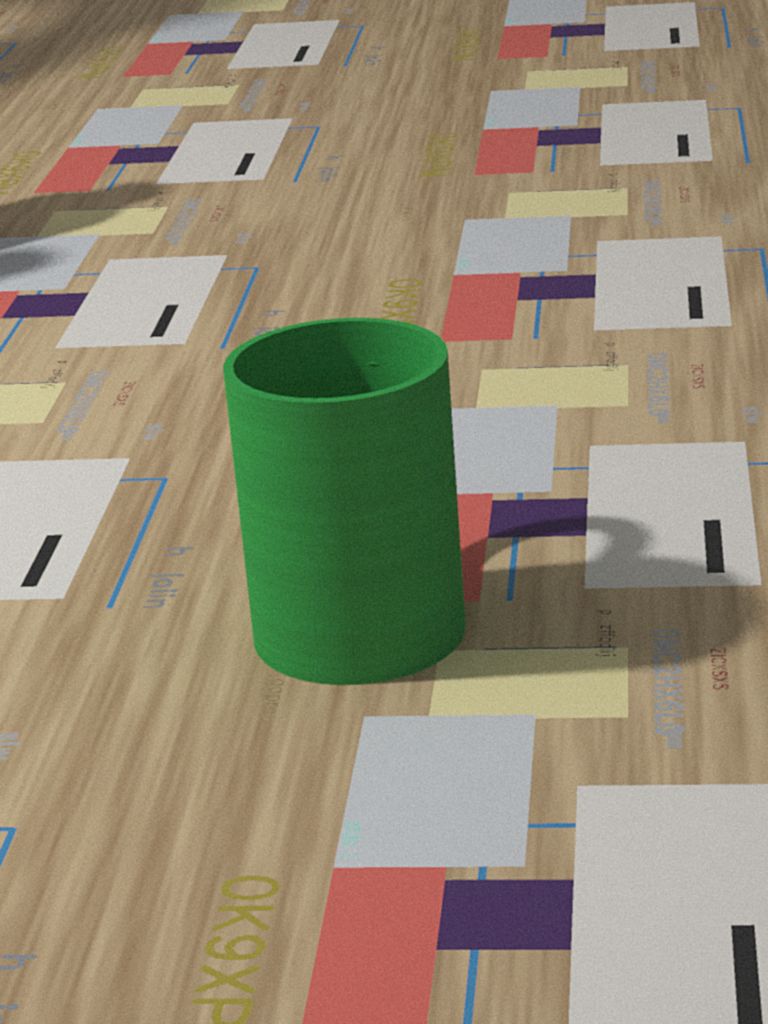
### What's the 3D distance pixel 477,582 to the mug at 347,498? (in centimeters)
9.3 centimetres.

### how far pixel 447,476 from pixel 575,702
(in centimeters)
7.6 centimetres.

### How far are pixel 698,44 and pixel 101,966 from each other? (in centimeters)
88.7 centimetres.

### how far pixel 255,432 from pixel 13,288
(in centimeters)
39.8 centimetres.

### What's the camera's distance to the mug at 347,498? (in centimeters)
63.8 centimetres.

### Estimate depth: pixel 447,476. (in centimeters)
65.7 centimetres.

### I'd like the distance from the camera to pixel 13,288. (in centimeters)
100.8 centimetres.

